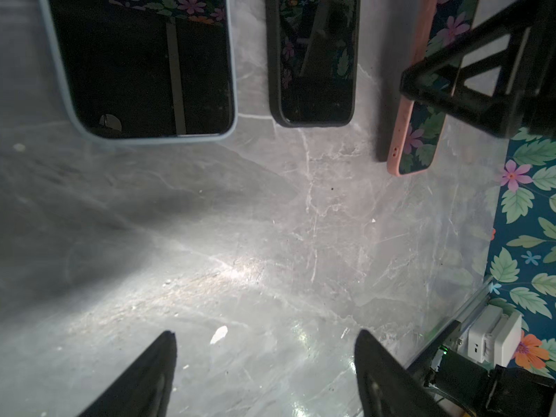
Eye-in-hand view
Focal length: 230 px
State the lateral offset of the phone near (x=312, y=28) with respect to the gripper tips.
1.2in right

What's the camera's distance to the phone near (x=312, y=28)?
5.8in

